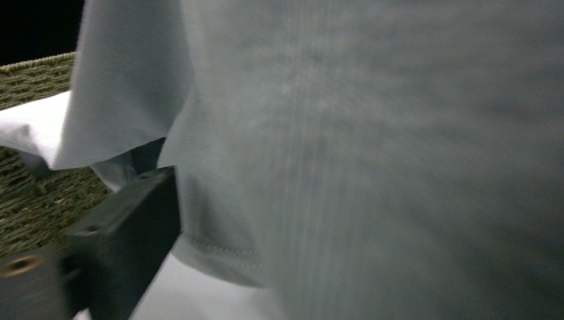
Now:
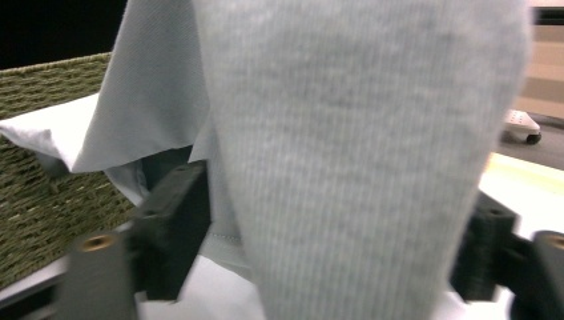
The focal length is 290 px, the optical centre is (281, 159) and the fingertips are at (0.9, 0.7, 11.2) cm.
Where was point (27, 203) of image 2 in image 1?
[12, 205]
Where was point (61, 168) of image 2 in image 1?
[48, 167]
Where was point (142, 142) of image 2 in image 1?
[128, 131]
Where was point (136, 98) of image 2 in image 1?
[115, 80]
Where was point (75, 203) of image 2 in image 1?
[65, 203]
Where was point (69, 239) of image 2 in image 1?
[61, 241]
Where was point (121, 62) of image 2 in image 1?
[94, 38]
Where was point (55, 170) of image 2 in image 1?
[41, 169]
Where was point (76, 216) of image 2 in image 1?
[67, 217]
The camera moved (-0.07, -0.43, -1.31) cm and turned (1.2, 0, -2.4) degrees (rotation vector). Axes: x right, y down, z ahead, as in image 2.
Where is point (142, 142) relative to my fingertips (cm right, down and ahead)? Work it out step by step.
Same point in image 1: (128, 131)
Lens distortion: small
Without the rotation = (128, 131) rotated by (-1.2, 0, 2.4) degrees = (129, 131)
Disparity in x = 129 − 142 = -13 px
Pixels from centre = 129 − 281 = -152 px
Depth = (focal length × move right − pixels from centre × move ahead) / disparity = (290 × (-0.07) − (-152) × (-1.31)) / (-13) = (-20.3 − 199.12) / (-13) = -219.42 / (-13) = 16.9 cm
Right of the camera = (x − centre x) × depth / focal length = (142 − 281) × 16.9 / 290 = -8.1 cm
Down from the camera = (y − centre y) × depth / focal length = (142 − 159) × 16.9 / 290 = -1.0 cm
Offset = (right, down, depth) − fingertips = (-8.1, -1.0, 16.9) − (0.9, 0.7, 11.2) = (-9.0, -1.7, 5.7) cm
Between the fingers? no
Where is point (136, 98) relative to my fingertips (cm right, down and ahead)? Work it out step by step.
Same point in image 1: (115, 80)
Lens distortion: small
Without the rotation = (115, 80) rotated by (-1.2, 0, 2.4) degrees = (119, 80)
Disparity in y = 80 − 98 = -18 px
Pixels from centre = 80 − 159 = -79 px
Depth = (focal length × move down − pixels from centre × move ahead) / disparity = (290 × (-0.43) − (-79) × (-1.31)) / (-18) = (-124.7 − 103.49) / (-18) = -228.19 / (-18) = 12.7 cm
Right of the camera = (x − centre x) × depth / focal length = (136 − 281) × 12.7 / 290 = -6.3 cm
Down from the camera = (y − centre y) × depth / focal length = (98 − 159) × 12.7 / 290 = -2.7 cm
Offset = (right, down, depth) − fingertips = (-6.3, -2.7, 12.7) − (0.9, 0.7, 11.2) = (-7.2, -3.4, 1.5) cm
Between the fingers? no
